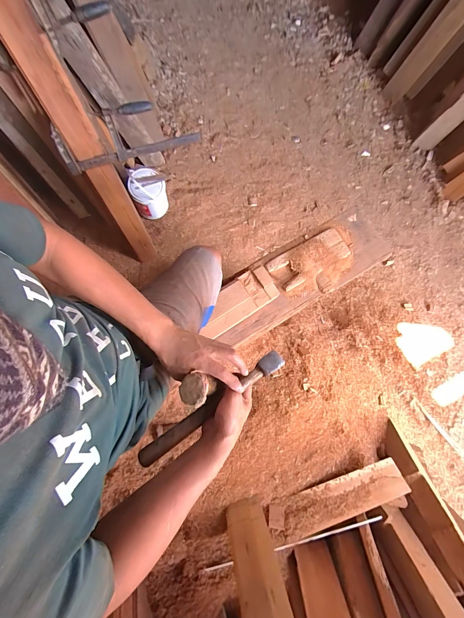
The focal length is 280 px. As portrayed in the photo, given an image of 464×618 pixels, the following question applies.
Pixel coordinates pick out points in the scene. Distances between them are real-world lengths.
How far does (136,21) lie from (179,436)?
2542 mm

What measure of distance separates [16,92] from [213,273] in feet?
3.273

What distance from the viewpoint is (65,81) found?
85.4 cm

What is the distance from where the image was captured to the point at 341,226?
2.988 feet

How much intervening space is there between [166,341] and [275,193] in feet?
4.709

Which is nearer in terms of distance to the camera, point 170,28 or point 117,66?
point 117,66

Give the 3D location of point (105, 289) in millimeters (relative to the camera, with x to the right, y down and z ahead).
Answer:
(-209, -32, 466)

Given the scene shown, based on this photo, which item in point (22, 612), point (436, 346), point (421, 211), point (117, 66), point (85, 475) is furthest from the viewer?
point (421, 211)

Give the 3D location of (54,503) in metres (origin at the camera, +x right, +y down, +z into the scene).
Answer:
(-0.133, 0.145, 0.211)

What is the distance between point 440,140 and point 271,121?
1072mm

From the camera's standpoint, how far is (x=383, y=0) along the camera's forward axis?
6.069ft

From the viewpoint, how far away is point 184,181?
64.07 inches

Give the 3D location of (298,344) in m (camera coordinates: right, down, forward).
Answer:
(0.263, 0.139, 1.116)

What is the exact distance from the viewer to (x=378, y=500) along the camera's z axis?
2.878 feet

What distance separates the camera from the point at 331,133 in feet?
5.945

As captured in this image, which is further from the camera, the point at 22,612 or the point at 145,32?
the point at 145,32

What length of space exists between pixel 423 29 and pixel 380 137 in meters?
0.658

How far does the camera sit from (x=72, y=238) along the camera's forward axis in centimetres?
45.2

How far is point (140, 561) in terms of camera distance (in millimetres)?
359

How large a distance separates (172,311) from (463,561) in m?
1.082

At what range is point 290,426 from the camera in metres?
0.901

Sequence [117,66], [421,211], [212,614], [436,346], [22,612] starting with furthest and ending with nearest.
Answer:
[421,211]
[436,346]
[117,66]
[212,614]
[22,612]

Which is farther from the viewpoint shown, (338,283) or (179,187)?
(179,187)
